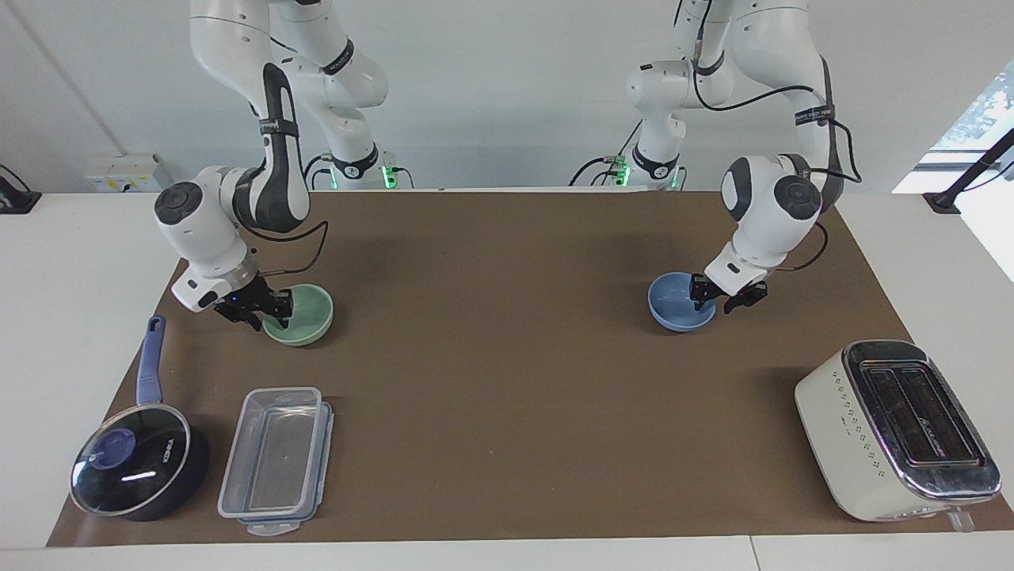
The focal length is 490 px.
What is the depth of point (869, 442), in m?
0.738
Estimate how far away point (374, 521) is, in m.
0.798
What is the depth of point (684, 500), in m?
0.825
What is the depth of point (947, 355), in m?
1.006
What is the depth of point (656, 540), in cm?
78.6
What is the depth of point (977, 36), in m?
1.601
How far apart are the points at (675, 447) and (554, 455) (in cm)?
22.0
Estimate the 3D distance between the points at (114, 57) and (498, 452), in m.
1.743
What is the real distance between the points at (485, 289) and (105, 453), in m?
0.695
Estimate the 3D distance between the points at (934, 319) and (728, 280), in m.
0.623
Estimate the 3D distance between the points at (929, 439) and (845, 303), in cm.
41.4
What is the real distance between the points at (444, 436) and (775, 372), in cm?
66.0
